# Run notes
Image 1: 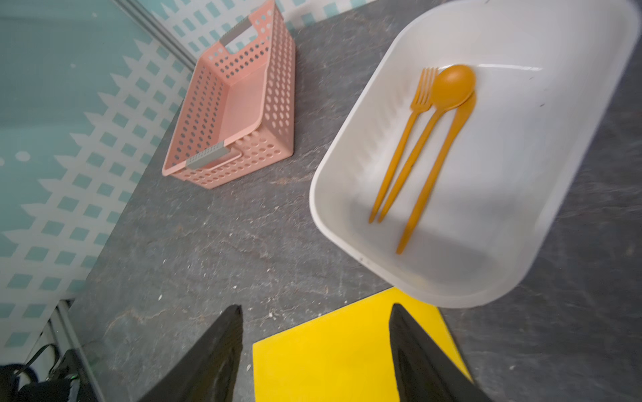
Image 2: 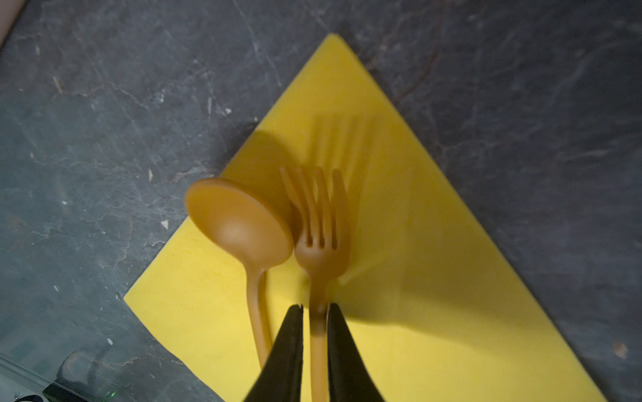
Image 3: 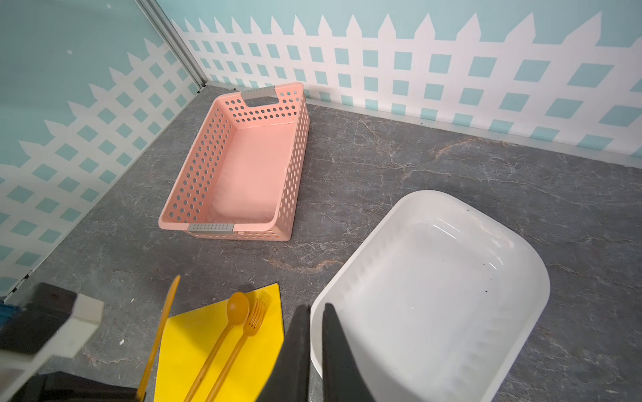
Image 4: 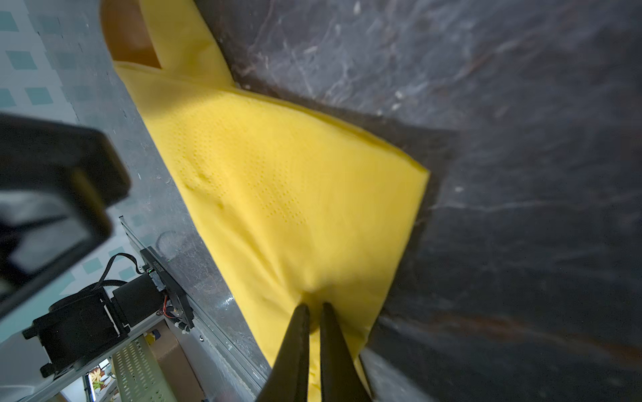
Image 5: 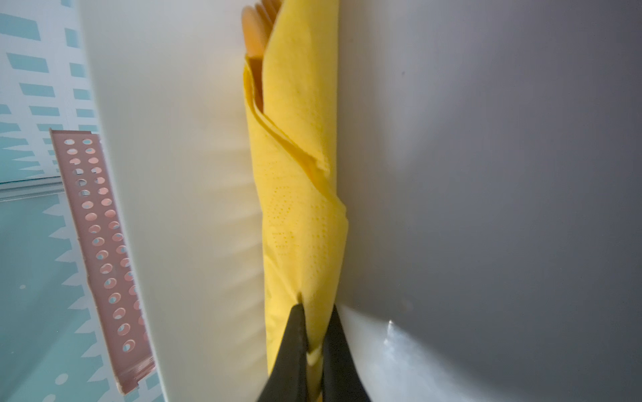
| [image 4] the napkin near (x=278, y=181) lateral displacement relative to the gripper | 0.5 inches left. |
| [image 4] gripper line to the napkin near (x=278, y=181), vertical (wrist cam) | 2.2 inches up. |
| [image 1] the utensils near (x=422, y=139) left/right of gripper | Right. |
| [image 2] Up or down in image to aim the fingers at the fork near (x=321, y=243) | Up. |
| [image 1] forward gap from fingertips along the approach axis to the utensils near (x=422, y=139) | 6.9 inches. |
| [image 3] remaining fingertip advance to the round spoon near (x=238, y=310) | 6.4 inches. |
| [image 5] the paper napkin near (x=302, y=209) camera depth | 3.0 inches. |
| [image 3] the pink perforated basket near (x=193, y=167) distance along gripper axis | 13.7 inches. |
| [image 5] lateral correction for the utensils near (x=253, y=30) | 0.7 inches left. |
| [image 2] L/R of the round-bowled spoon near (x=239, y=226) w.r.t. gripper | Left. |
